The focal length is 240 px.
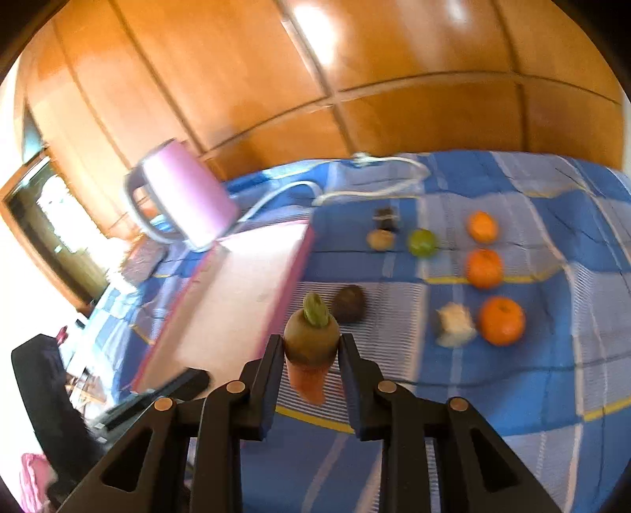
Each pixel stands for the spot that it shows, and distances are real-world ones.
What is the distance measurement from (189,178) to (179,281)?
20.5 cm

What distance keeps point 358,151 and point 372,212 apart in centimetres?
21.7

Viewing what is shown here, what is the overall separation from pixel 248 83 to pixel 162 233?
1.186 ft

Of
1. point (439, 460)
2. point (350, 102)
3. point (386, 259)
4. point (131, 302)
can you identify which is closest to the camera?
point (439, 460)

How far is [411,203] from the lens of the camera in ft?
1.030

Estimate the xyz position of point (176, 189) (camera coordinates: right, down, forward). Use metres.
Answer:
(-0.252, -0.162, 0.387)

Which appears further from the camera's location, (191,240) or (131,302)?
(131,302)

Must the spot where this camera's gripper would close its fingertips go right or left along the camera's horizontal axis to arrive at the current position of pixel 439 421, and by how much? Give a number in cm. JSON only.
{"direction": "right", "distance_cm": 4.2}

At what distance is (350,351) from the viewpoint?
10.0cm

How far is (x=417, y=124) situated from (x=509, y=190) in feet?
0.726

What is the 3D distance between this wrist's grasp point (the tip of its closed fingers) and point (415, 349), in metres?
0.108

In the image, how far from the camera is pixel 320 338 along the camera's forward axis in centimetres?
10.6

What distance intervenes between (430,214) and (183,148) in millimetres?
453

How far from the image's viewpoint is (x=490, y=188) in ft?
0.873

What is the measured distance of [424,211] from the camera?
29.4cm

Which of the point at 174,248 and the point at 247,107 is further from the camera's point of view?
the point at 174,248

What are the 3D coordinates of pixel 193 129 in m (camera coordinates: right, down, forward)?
(-0.308, -0.383, 0.499)

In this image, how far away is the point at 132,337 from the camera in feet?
1.158

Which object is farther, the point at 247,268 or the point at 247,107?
the point at 247,107

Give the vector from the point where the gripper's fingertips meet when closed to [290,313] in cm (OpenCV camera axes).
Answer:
(-2.3, 0.6, 13.6)

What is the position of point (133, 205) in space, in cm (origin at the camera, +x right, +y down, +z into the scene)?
(-32.4, -12.8, 34.6)

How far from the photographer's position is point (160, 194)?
380 mm

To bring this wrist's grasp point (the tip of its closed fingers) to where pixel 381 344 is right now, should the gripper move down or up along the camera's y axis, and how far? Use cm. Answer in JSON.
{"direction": "down", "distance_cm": 2.5}

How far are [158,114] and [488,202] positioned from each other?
2.580 feet

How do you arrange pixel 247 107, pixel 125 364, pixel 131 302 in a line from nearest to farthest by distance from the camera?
pixel 125 364
pixel 247 107
pixel 131 302

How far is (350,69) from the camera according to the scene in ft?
1.054

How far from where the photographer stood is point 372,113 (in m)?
0.383
